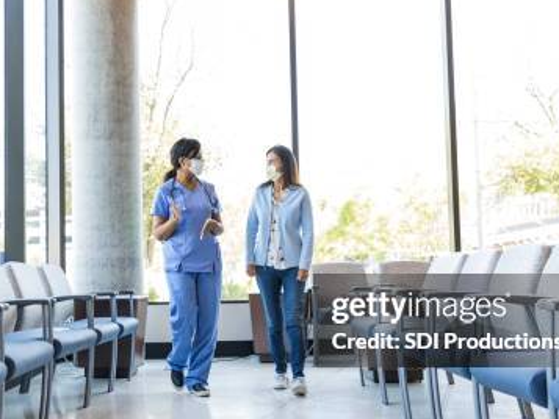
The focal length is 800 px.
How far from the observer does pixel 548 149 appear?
7145 millimetres

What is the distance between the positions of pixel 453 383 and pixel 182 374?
1.67 m

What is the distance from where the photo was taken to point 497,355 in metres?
2.61

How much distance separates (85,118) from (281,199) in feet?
6.50

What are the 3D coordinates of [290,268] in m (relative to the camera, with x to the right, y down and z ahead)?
(0.06, 0.32, 4.43)

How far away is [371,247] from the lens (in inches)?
270

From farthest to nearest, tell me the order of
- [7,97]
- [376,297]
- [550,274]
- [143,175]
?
[143,175], [7,97], [376,297], [550,274]

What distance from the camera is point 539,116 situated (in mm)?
7157

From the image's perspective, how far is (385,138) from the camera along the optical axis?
7.03 m

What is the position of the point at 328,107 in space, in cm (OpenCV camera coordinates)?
(42, -89, 700)

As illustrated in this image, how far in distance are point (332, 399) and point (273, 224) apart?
101cm

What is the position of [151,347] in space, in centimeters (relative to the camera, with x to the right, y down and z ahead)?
(-106, 115, 657)

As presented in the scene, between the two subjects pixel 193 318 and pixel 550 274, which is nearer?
pixel 550 274

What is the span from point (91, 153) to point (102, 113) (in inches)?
12.1

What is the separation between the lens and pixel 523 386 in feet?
7.58

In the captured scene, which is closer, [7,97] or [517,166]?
[7,97]

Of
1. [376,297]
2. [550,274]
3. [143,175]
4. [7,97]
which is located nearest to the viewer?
[550,274]

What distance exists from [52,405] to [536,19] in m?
5.40

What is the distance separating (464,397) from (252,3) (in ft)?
13.2

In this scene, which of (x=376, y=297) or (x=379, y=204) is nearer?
(x=376, y=297)

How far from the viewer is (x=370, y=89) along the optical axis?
705 centimetres

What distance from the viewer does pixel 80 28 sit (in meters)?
5.83

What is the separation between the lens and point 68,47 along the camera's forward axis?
6594mm
